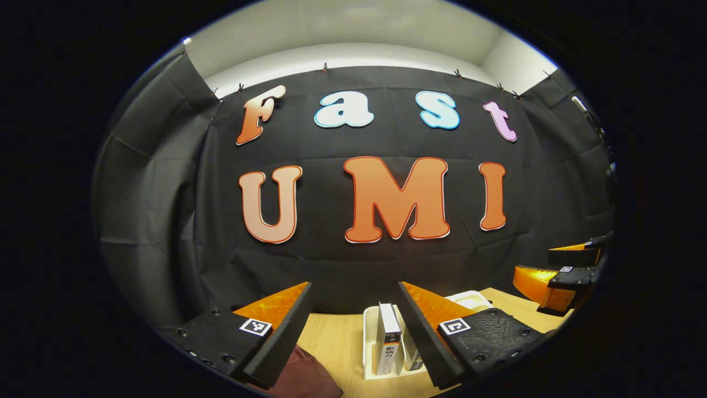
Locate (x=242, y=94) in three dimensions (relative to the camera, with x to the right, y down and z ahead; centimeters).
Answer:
(-49.8, -56.3, 54.1)

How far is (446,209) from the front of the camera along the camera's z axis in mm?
457

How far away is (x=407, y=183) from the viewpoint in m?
0.46

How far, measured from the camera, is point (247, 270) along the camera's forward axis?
0.49 meters

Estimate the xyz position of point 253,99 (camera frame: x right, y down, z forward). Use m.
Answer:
(-0.401, -0.478, 0.521)

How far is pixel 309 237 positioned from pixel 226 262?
1.197ft

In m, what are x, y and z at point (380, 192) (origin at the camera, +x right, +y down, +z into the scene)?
(0.077, -0.031, 0.459)

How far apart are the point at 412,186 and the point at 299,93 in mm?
542

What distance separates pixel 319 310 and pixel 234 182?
1.834ft

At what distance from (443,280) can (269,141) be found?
2.481ft

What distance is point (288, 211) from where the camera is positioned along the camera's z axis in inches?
19.14

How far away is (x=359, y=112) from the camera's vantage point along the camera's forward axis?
0.48 meters

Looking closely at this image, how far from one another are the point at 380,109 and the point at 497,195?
511 millimetres

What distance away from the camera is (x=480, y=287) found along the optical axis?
17.49 inches

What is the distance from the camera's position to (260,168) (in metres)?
0.51

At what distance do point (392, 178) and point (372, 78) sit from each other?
45.3cm

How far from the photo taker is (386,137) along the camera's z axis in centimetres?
47.2

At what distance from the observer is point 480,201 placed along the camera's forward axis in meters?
0.46
